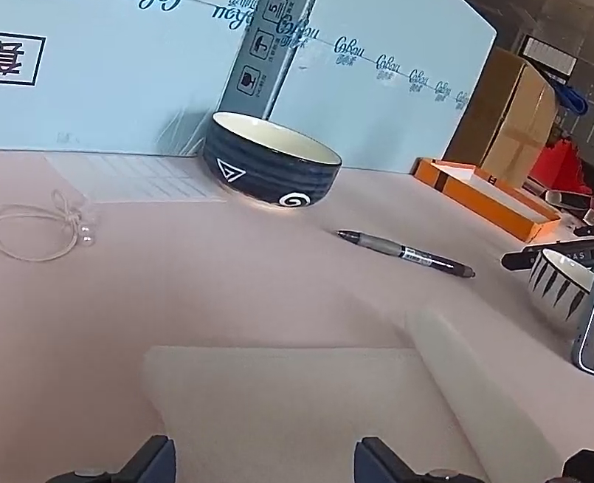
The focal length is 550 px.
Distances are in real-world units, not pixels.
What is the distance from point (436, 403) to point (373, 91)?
1.538 ft

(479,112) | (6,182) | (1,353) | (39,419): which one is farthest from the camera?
(479,112)

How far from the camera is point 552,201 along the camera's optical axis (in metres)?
1.50

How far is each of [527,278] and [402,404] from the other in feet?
1.25

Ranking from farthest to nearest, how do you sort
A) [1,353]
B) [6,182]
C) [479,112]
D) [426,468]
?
[479,112] > [6,182] > [426,468] > [1,353]

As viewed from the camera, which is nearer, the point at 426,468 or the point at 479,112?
the point at 426,468

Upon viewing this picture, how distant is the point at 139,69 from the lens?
417 mm

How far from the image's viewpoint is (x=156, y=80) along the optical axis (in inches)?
17.09

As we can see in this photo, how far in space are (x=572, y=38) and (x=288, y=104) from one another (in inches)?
259.70

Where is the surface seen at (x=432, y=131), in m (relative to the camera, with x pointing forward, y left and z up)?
(0.838, -0.210, 0.174)

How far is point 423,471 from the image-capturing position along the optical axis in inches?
8.55

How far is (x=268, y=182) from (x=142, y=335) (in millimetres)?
210

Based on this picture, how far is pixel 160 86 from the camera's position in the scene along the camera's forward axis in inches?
17.26

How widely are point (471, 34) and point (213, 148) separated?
1.790 feet

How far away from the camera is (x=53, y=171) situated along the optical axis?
0.36m

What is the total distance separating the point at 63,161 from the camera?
384mm

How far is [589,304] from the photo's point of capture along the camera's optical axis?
40.6 centimetres

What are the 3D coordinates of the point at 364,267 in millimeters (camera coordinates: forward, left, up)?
(409, -50, -19)

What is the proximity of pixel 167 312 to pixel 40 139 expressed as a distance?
21.7 centimetres

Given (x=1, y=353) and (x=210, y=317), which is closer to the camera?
(x=1, y=353)

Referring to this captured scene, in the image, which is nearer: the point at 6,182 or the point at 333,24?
the point at 6,182

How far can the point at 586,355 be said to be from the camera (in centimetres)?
40.1

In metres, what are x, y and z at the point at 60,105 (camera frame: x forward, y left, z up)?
(0.385, 0.176, 0.107)
